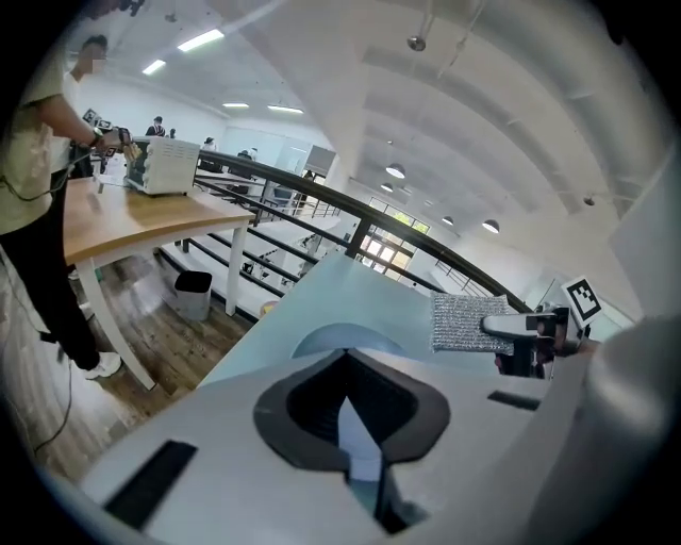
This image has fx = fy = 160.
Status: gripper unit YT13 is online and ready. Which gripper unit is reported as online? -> The gripper unit reported as online is YT13.
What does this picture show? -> A fisheye view of a bright indoor space with a black railing, a gripper holding a silvery sponge-like pad, and people standing at a wooden-topped table on the left.
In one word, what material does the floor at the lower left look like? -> Wood
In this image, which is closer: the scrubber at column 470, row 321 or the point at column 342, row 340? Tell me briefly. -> Closer: the scrubber
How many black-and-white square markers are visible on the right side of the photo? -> There is one black-and-white square marker.
